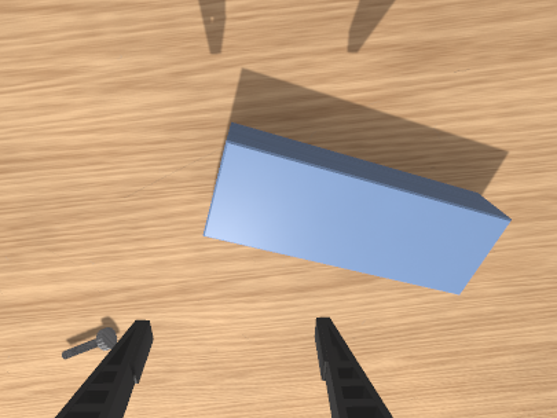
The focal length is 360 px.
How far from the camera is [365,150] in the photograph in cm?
19.1

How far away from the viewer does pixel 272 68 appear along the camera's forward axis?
6.67 inches

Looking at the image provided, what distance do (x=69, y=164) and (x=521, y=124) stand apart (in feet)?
0.781

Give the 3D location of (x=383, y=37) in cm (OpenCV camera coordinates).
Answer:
(4.8, -7.9, 16.6)

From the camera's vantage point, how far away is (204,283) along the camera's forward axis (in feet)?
0.745

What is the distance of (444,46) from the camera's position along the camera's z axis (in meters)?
0.169

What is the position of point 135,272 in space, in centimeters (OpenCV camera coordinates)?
(-8.9, 4.0, 22.0)

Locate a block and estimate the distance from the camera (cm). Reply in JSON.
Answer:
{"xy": [350, 212], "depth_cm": 17.0}

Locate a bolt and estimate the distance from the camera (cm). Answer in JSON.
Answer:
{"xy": [102, 340], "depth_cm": 22.8}

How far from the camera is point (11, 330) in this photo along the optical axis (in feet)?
0.778

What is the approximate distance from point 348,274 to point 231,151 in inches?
4.72

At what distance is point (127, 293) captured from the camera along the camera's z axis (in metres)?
0.228

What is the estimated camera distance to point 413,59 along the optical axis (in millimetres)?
171

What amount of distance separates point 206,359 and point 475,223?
19.9cm

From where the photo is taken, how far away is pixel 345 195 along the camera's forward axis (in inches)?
6.54

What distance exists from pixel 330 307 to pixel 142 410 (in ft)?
0.582
